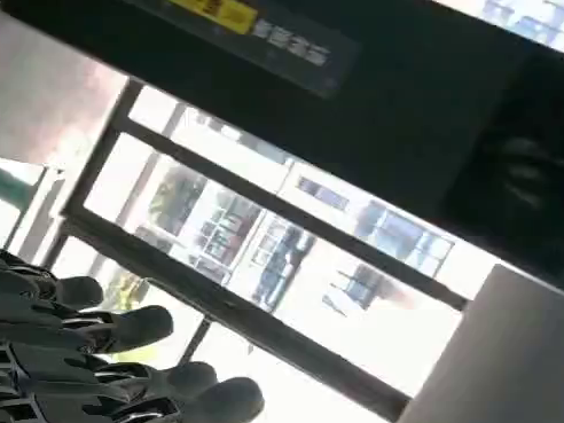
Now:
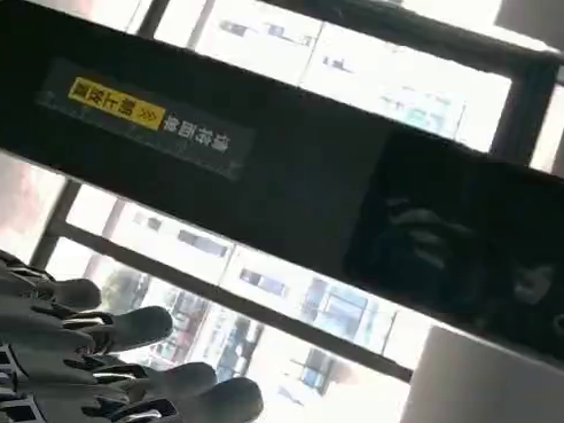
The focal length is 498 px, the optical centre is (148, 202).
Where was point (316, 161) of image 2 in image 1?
[429, 85]
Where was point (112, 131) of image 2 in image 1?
[194, 33]
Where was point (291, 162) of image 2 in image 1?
[398, 84]
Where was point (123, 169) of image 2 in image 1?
[202, 78]
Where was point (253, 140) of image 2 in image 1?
[357, 55]
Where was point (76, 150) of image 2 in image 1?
[151, 53]
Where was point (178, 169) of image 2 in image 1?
[264, 83]
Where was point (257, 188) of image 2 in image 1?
[353, 112]
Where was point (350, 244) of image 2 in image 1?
[451, 188]
